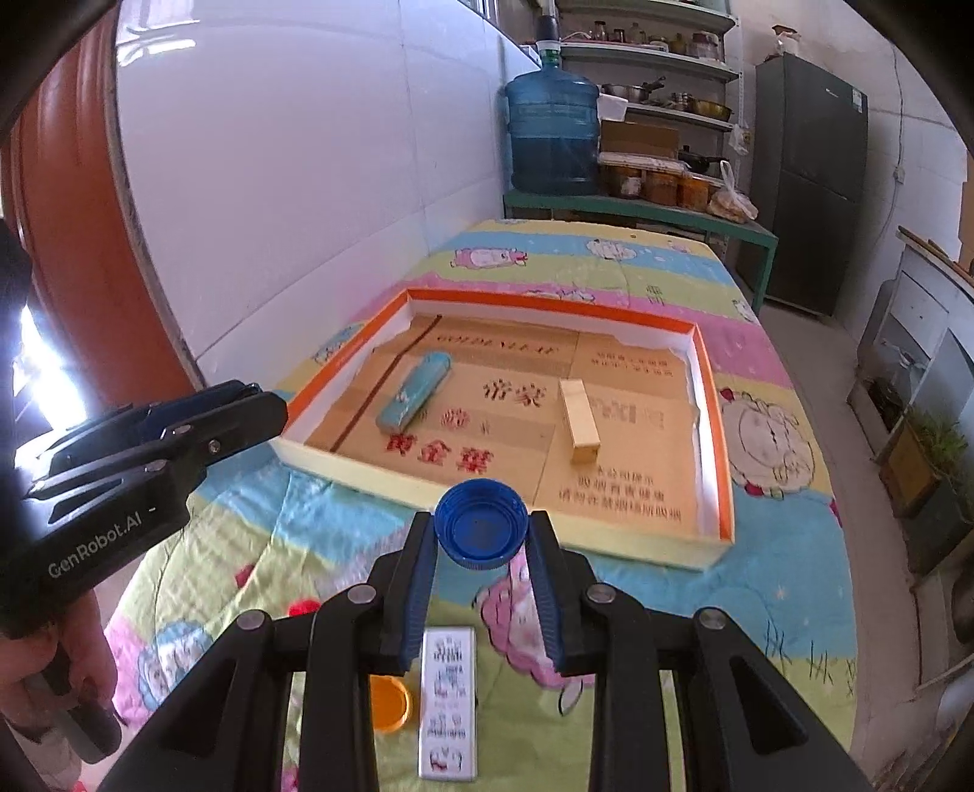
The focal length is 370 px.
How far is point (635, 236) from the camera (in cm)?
60.8
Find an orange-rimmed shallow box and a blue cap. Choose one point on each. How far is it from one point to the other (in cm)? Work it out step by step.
Orange-rimmed shallow box: at (654, 496), depth: about 21.2 cm
Blue cap: at (481, 518), depth: about 12.6 cm
Difference across the image: about 10.8 cm
Depth difference = 21.2 - 12.6 = 8.6 cm
Distance = sqrt(difference across the image^2 + depth difference^2) = sqrt(10.8^2 + 8.6^2) = 13.8 cm
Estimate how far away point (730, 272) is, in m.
1.800
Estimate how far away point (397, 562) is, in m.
0.093
